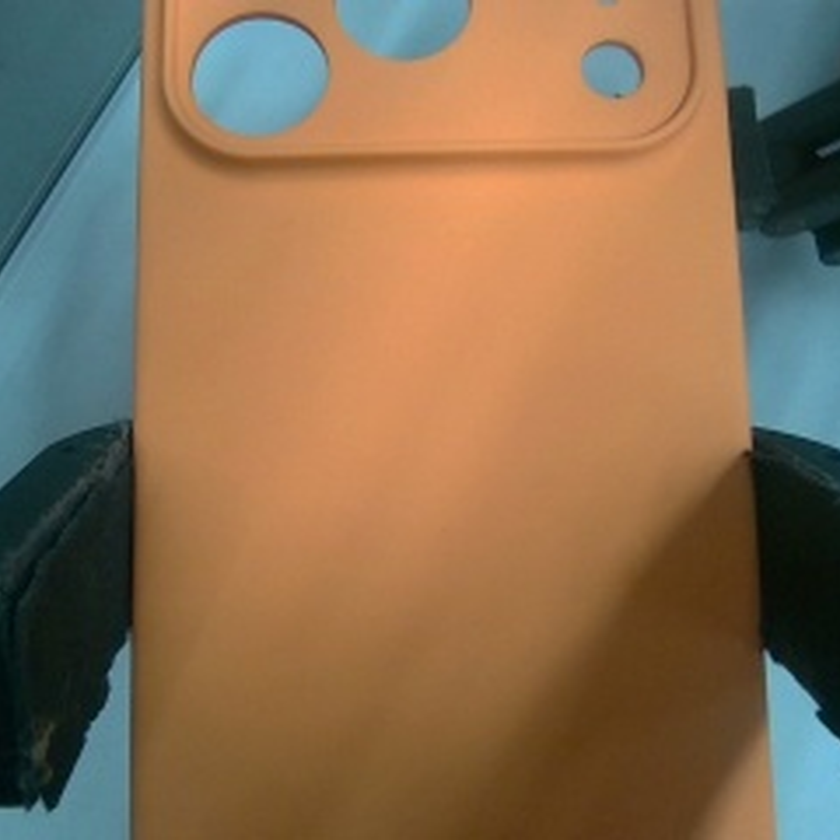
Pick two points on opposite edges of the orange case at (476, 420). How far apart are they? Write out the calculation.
Physical size ≈ 6.6 cm
Edge pixels: (138, 420), (747, 420)
Apparent size = 747 - 138 = 609 px
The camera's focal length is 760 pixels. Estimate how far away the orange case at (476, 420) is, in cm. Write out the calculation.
Depth = focal length · physical size / apparent size = 760 · 6.6 / 609 = 8.2 cm
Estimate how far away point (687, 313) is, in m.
0.083
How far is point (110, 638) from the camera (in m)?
0.077
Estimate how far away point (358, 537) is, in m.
0.081
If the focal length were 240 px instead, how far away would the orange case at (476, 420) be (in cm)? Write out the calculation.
Depth = focal length · physical size / apparent size = 240 · 6.6 / 609 = 2.6 cm
